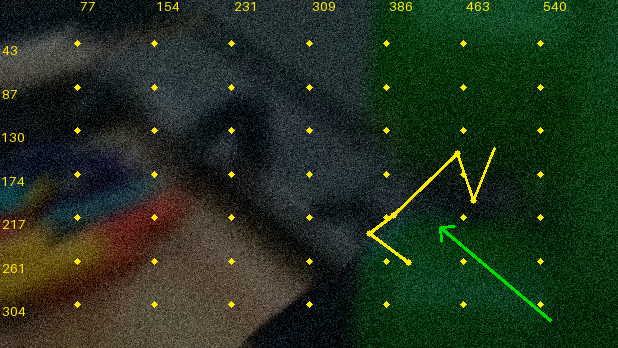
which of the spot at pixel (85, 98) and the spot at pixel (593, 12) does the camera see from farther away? The spot at pixel (85, 98).
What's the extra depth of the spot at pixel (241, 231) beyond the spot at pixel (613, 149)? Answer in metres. ~0.473 m.
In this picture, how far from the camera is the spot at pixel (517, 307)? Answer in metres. ~0.072 m.
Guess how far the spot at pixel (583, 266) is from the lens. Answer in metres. ~0.068 m.
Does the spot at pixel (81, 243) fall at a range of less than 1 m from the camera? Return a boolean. True
